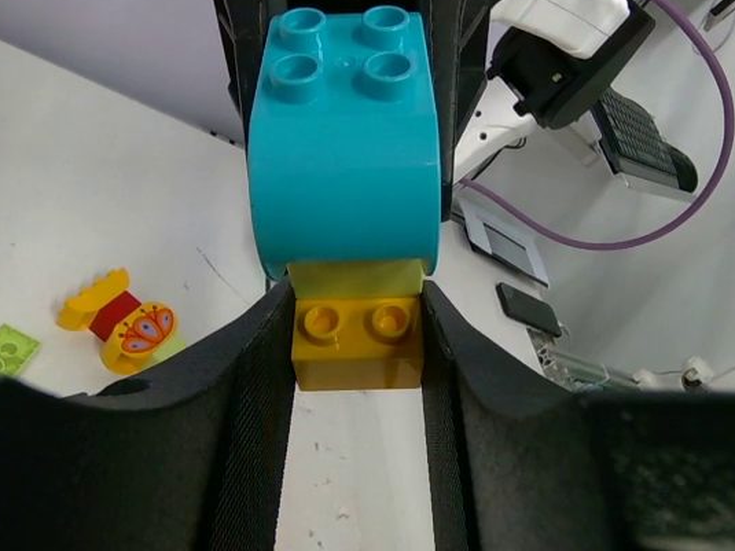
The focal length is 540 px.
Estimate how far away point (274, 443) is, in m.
0.112
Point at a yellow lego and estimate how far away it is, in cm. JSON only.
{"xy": [351, 344], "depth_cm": 12.9}
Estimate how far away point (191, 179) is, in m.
0.679
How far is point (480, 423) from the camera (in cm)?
6.2
